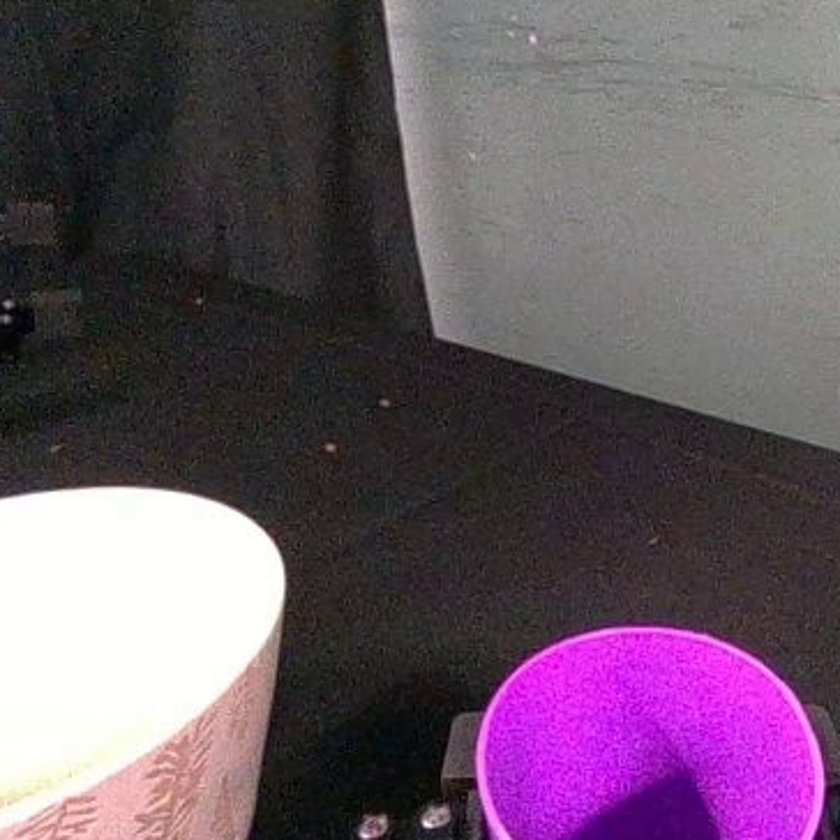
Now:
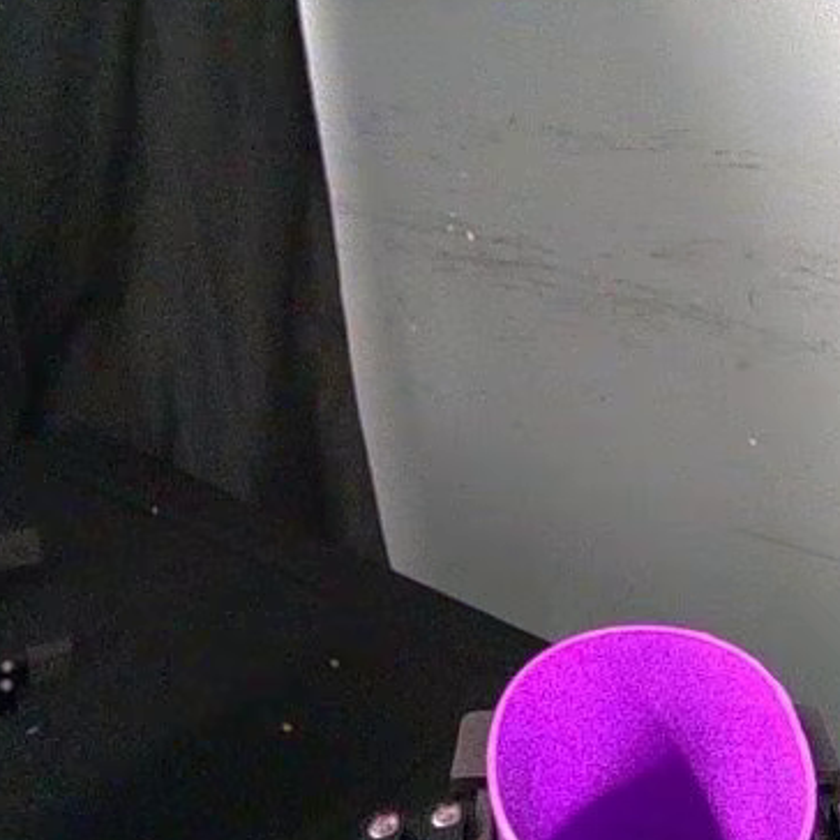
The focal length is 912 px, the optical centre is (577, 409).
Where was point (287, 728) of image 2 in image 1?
[330, 448]
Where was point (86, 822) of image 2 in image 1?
hidden
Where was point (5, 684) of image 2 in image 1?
[5, 318]
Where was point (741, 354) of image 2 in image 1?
[832, 128]
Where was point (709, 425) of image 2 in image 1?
[795, 219]
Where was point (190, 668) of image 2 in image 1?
[223, 406]
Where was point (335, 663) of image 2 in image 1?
[385, 403]
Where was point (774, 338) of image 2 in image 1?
out of view
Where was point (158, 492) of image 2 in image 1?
[201, 289]
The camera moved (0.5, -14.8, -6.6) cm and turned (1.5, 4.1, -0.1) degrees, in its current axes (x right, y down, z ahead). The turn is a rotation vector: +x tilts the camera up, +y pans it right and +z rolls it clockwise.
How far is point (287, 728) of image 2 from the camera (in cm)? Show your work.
Match in image 1: (330, 448)
Lens distortion: small
With the camera's turn undone = (330, 448) rotated by (-1.5, -4.1, 0.1) degrees = (258, 473)
Parallax in y = 473 − 728 = -255 px
Pixels from centre = 473 − 409 = 64 px
Depth = (focal length × move down − pixels from centre × move ahead) ÷ parallax = (912 × (-14.8) − 64 × (-6.6)) ÷ (-255) = (-13497.6 − (-422.4)) ÷ (-255) = -13075.2 ÷ (-255) = 51.3 cm
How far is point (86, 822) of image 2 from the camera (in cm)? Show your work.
Match in image 1: hidden, so can't triangulate
Estimated depth ≈ 45.6 cm
